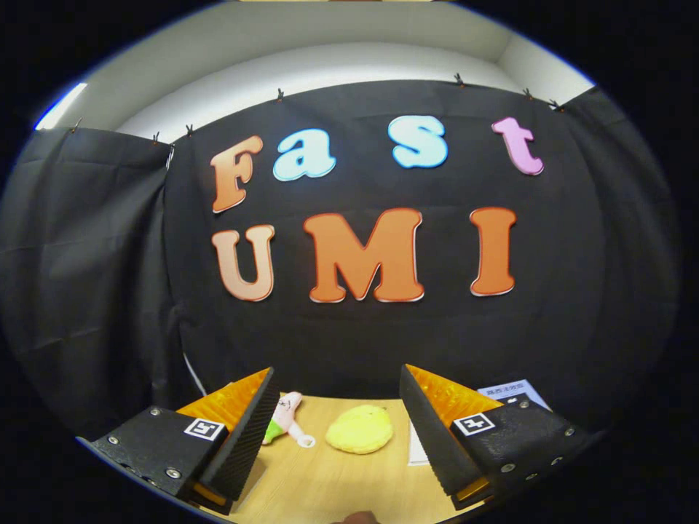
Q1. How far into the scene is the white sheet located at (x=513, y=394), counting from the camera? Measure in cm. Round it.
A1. 44 cm.

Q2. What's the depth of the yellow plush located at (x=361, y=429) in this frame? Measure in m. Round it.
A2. 0.40 m.

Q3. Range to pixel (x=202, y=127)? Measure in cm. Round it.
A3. 81 cm.

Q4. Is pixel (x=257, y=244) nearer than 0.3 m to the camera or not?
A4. No.

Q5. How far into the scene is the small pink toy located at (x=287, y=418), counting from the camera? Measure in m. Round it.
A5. 0.49 m.

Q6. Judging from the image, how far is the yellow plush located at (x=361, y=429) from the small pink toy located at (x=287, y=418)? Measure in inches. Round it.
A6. 9 in.

